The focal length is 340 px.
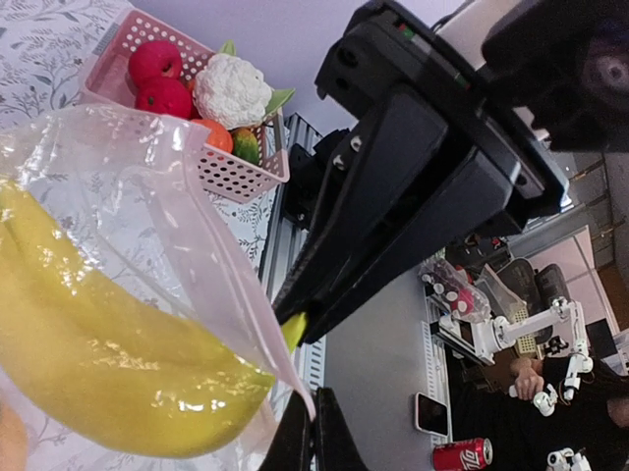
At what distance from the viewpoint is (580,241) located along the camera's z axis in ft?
9.93

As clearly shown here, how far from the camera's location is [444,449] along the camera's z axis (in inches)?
20.66

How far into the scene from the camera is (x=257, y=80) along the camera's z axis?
421 mm

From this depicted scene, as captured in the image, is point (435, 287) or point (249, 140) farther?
point (435, 287)

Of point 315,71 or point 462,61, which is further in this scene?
point 315,71

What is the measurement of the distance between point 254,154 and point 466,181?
40.4 centimetres

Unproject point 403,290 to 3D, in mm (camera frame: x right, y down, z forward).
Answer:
(210, 138, 742)

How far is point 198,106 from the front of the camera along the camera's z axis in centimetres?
41.0

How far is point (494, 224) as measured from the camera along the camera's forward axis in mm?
123

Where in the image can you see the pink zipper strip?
(237, 295)

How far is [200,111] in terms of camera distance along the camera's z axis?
40.9cm

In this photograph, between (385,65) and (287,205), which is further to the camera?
(287,205)

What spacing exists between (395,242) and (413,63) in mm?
54

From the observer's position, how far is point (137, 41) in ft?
1.30

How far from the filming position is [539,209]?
10.7 centimetres

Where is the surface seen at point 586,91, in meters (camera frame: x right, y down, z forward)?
(0.054, -0.027, 0.047)

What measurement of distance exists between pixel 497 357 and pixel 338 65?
1.44m

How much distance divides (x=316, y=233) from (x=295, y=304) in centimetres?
3.3
